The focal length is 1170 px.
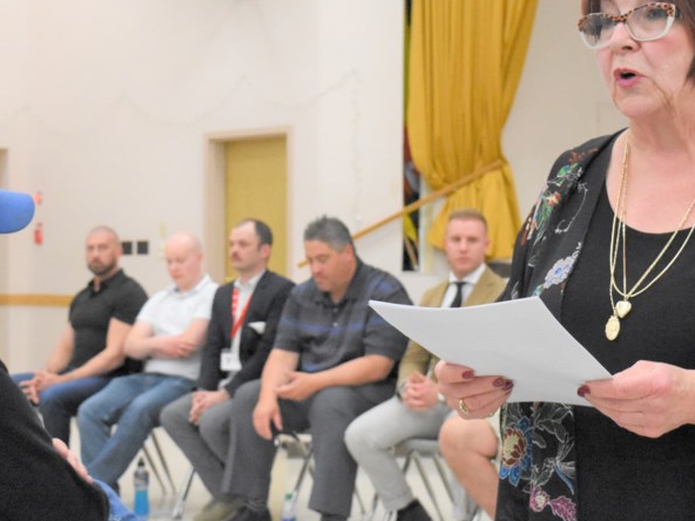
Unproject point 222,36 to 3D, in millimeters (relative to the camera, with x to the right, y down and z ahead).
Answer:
(-922, -1651, 8690)

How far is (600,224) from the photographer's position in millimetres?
1449

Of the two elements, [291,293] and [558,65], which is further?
[558,65]

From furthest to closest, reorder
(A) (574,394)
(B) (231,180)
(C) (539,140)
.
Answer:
1. (B) (231,180)
2. (C) (539,140)
3. (A) (574,394)

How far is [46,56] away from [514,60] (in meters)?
4.77

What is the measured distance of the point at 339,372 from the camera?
5.22 metres

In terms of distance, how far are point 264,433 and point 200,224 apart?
3813 millimetres

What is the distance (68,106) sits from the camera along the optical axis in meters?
10.0

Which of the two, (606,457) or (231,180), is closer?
(606,457)

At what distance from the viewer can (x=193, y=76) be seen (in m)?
8.97

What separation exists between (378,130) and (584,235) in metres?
6.24

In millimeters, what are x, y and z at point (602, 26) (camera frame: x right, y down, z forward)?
(308, -283, 1407)

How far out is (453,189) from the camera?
732 centimetres

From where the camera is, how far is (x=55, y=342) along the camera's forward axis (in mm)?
10095

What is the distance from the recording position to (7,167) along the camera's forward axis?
1035cm

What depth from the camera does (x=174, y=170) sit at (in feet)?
30.0

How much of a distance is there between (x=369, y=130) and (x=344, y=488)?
3.21 m

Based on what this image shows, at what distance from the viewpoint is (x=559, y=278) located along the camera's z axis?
4.68 feet

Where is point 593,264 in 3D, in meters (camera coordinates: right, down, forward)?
(0.30, 0.01, 1.42)

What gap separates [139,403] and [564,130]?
3.32m

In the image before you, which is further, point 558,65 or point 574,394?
point 558,65

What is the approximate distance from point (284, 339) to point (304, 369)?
0.55ft

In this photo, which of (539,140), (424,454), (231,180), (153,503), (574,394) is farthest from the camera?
(231,180)
